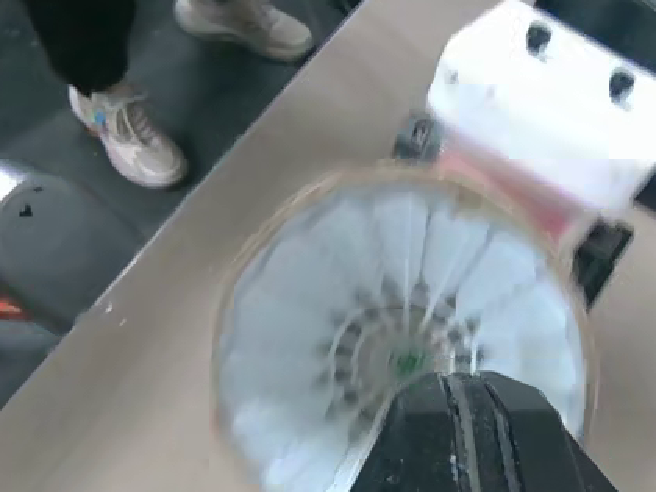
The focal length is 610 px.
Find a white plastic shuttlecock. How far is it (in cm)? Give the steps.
Pixel: (394, 278)
Opposite edges: (217, 399), (555, 269)
Size in the image = √((555 - 217)² + (399 - 269)²) = 362 px
Physical size ≈ 6.6 cm
Depth = focal length × physical size / size in the image = 610 × 6.6 / 362 = 11.1 cm
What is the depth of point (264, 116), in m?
0.278
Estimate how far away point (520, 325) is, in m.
0.116
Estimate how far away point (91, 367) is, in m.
0.223
